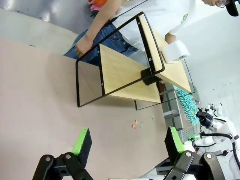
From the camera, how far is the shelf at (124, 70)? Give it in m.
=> roughly 0.541 m
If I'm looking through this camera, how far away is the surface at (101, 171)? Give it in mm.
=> roughly 490 mm
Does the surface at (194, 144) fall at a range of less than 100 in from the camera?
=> yes
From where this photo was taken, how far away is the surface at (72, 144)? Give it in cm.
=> roughly 44.4 cm
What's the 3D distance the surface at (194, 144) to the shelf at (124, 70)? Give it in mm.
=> roughly 1758 mm
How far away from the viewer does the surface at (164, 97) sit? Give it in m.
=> roughly 3.445 m
